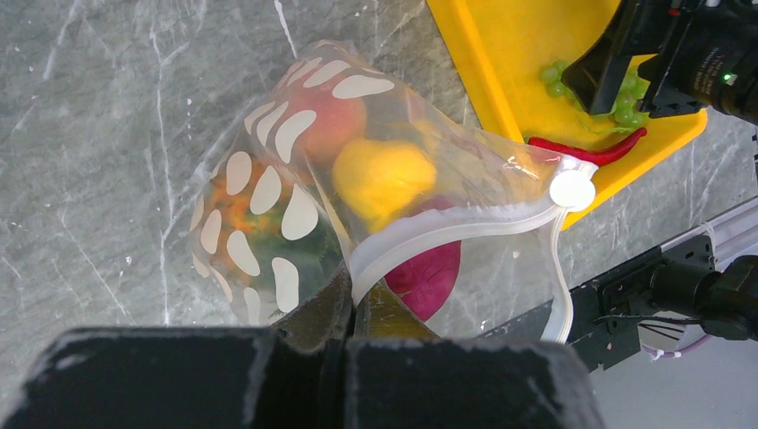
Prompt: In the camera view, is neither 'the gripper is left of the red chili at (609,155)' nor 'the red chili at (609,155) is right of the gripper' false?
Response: Yes.

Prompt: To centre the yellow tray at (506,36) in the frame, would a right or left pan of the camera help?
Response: Right.

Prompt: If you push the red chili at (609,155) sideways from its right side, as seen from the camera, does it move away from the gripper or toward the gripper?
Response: Toward the gripper.

